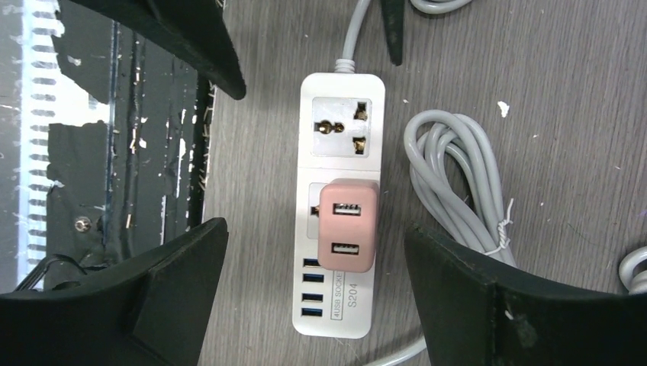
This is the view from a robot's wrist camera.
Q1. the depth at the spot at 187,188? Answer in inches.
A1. Approximately 9 inches.

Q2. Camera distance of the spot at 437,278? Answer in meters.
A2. The spot at 437,278 sits about 0.10 meters away.

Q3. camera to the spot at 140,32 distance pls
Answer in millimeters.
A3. Approximately 139 millimeters.

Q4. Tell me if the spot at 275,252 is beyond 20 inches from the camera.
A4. No.

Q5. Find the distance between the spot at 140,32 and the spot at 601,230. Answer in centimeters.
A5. Roughly 29 centimeters in a straight line.

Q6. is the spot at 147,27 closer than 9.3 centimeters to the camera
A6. No.

